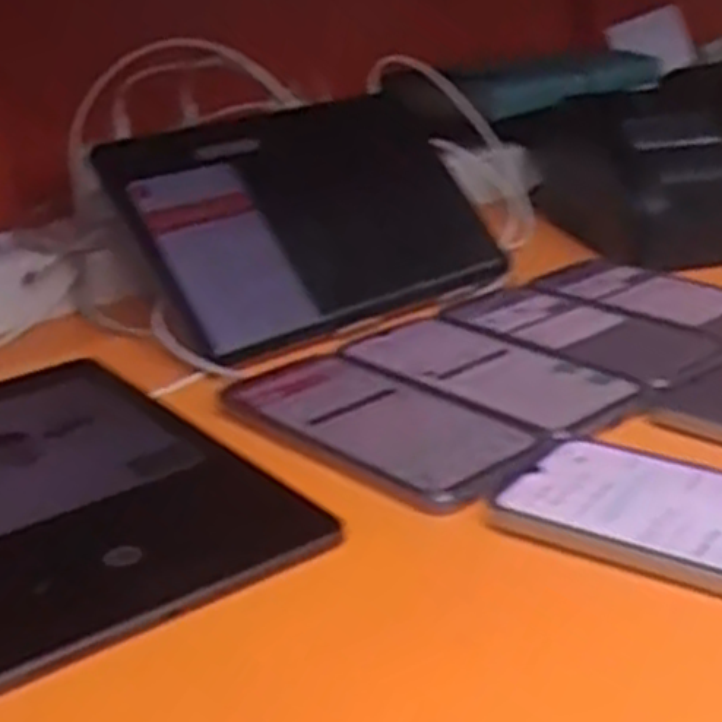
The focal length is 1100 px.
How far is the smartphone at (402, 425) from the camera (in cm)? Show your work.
Opposite edges: (238, 382), (494, 484)
Physical size parallel to the image plane ≈ 13.5 cm
Size in the image = √((494 − 238)² + (484 − 382)²) = 276 px
Depth = focal length × physical size ÷ size in the image = 1100 × 13.5 ÷ 276 = 53.8 cm
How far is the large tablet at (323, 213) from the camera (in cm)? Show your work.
Opposite edges: (142, 260), (444, 163)
Physical size parallel to the image plane ≈ 20.7 cm
Size in the image = √((444 − 142)² + (260 − 163)²) = 317 px
Depth = focal length × physical size ÷ size in the image = 1100 × 20.7 ÷ 317 = 71.8 cm
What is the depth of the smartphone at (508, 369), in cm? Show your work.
Opposite edges: (368, 338), (615, 418)
Physical size parallel to the image plane ≈ 13.9 cm
Size in the image = √((615 − 368)² + (418 − 338)²) = 260 px
Depth = focal length × physical size ÷ size in the image = 1100 × 13.9 ÷ 260 = 58.8 cm
